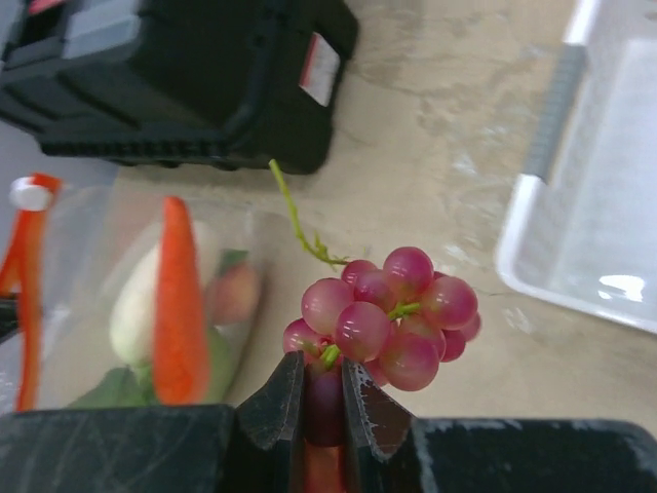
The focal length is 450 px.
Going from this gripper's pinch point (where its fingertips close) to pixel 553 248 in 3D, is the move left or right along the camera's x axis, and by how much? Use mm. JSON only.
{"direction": "right", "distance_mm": 149}

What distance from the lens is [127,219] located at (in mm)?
633

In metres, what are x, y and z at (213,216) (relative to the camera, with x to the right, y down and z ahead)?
(-0.136, -0.036, 0.527)

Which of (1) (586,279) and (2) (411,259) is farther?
(1) (586,279)

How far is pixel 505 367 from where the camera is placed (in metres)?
0.31

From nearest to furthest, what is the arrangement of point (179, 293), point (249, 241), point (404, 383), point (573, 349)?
point (404, 383)
point (573, 349)
point (179, 293)
point (249, 241)

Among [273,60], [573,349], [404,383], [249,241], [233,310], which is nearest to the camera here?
[404,383]

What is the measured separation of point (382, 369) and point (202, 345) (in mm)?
246

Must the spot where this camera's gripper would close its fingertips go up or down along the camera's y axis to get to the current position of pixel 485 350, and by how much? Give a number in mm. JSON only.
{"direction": "down", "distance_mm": 37}

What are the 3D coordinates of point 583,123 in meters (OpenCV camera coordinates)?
(0.160, -0.077, 0.277)

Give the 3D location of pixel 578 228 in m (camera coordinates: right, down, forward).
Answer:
(0.169, -0.012, 0.298)

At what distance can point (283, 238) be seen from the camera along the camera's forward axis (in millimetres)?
455

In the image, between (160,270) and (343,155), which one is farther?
(343,155)

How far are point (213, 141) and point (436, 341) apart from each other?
0.28 metres

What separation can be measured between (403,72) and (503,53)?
0.296ft

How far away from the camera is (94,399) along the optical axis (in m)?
0.34

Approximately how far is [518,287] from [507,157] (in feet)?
0.47

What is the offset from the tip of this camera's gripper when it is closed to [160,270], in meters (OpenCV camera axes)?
(-0.117, -0.021, 0.167)

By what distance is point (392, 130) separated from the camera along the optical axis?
0.41 m

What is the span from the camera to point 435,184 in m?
0.37

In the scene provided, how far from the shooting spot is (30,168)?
609 mm

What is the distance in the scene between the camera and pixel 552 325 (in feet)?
0.98

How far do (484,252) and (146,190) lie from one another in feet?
1.56

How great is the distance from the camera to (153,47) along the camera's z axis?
0.29 m

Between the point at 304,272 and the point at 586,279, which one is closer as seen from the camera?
the point at 586,279

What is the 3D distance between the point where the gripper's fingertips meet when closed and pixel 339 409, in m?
0.04

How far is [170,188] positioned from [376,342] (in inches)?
20.58
